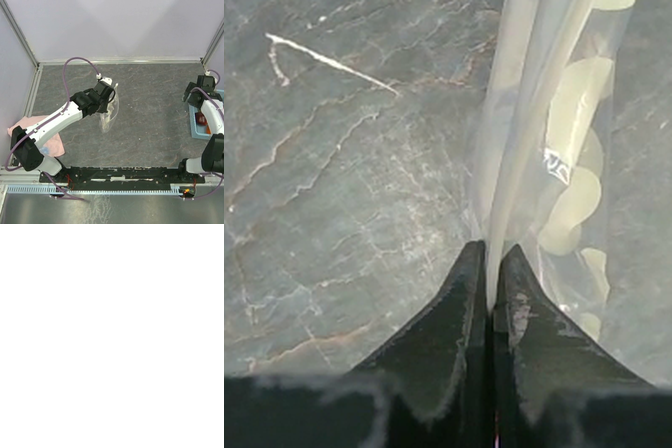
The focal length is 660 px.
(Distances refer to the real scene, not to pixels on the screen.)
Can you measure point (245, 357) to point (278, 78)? 144 millimeters
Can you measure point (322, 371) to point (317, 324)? 25 millimeters
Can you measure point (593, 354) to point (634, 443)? 56 millimeters
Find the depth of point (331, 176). 322 millimeters
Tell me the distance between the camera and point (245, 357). 352 millimeters
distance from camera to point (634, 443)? 32 millimeters
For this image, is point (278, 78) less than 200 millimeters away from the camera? no
